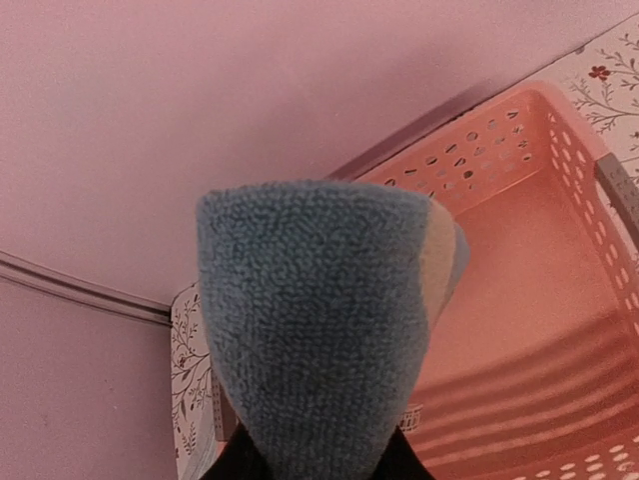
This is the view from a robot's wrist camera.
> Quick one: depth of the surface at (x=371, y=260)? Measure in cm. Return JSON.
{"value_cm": 5.6}
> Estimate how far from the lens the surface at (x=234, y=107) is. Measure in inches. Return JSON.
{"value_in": 9.6}
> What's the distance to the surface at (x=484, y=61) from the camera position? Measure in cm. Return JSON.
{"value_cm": 22.8}
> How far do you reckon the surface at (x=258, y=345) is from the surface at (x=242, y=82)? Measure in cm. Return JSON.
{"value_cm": 21.9}
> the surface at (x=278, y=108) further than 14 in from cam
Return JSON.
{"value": false}
